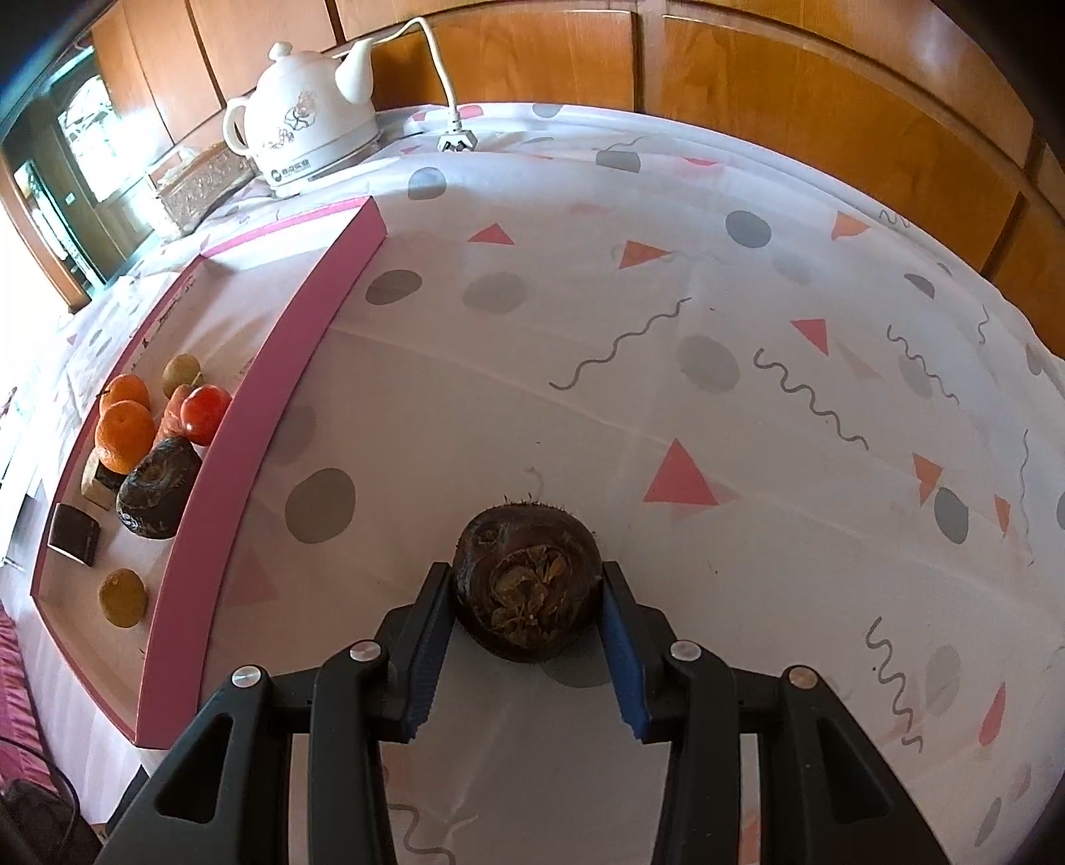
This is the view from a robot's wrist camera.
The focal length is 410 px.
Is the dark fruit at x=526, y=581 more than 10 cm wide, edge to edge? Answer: Nope
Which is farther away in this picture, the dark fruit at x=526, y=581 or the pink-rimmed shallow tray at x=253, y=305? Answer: The pink-rimmed shallow tray
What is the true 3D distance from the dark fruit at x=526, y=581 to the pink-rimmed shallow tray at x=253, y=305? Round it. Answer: 0.24 m
